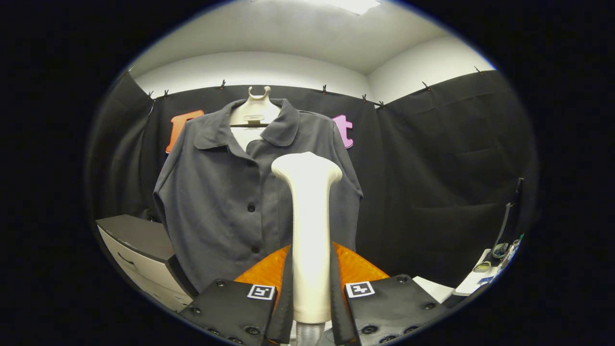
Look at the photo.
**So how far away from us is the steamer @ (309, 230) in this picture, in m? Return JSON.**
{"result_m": 0.122}

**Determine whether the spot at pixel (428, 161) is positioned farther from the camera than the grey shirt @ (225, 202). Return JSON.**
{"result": true}

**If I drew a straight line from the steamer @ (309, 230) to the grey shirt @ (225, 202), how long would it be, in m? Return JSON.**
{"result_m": 0.219}

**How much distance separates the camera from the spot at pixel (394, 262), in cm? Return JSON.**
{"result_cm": 99.7}

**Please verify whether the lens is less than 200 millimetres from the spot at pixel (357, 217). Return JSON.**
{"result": false}

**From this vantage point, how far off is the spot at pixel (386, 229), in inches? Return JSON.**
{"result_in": 44.8}

